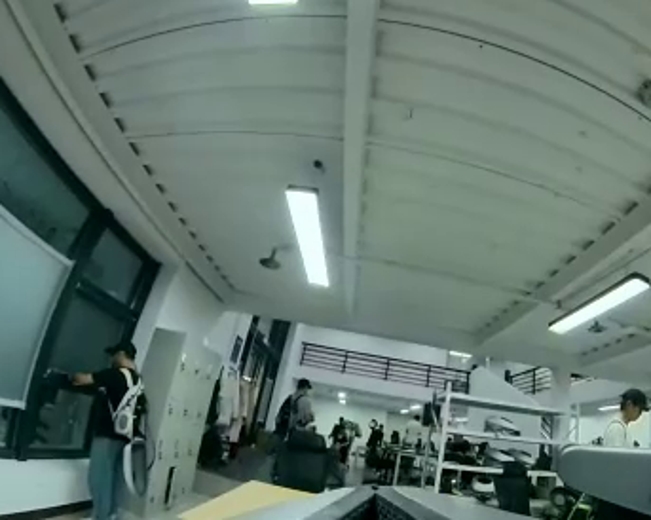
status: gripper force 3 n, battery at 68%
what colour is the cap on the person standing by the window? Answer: the cap is black.
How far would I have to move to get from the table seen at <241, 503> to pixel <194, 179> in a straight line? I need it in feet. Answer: About 7.6 ft, straight-line.
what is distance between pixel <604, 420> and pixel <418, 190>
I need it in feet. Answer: The distance is about 20.7 ft.
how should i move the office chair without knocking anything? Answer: roll it slowly by the backrest
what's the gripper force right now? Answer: 3 n
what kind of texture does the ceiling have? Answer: ridged, with long parallel lines
